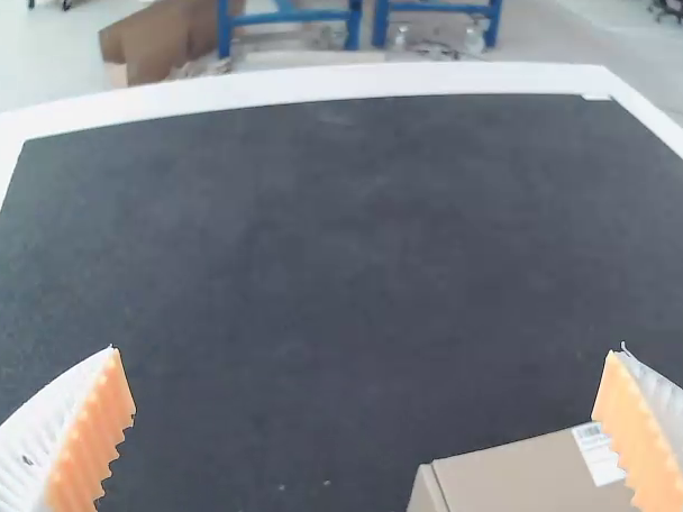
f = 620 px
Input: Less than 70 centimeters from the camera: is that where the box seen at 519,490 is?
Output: Yes.
